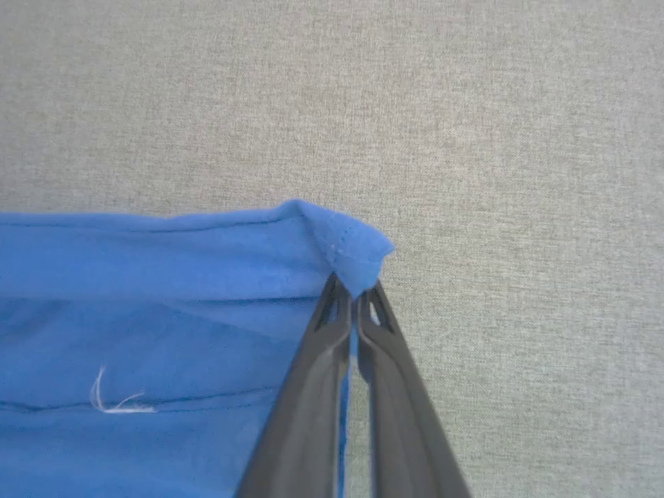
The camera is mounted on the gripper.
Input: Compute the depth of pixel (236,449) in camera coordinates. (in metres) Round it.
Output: Depth: 0.13 metres.
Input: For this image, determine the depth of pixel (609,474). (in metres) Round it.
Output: Its depth is about 0.14 metres.
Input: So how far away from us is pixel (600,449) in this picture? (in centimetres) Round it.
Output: About 14 centimetres from the camera.
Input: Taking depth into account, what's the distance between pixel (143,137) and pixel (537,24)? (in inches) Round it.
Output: Approximately 8 inches.
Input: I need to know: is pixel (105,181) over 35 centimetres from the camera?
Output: No.
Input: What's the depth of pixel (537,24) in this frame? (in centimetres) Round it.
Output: It's about 17 centimetres away.
